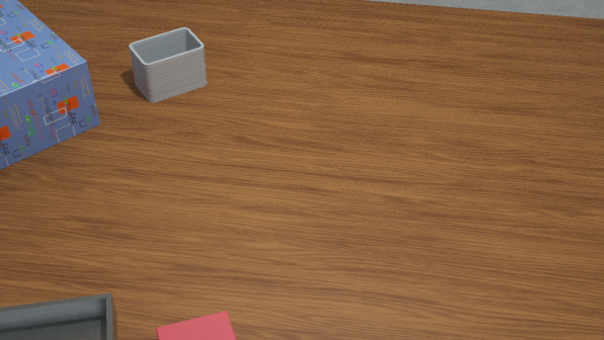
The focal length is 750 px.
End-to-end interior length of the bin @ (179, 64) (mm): 66mm
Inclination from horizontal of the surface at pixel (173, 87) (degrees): 90 degrees
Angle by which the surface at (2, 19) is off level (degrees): 0 degrees
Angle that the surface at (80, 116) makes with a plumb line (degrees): 0 degrees
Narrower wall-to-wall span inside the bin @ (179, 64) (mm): 43mm
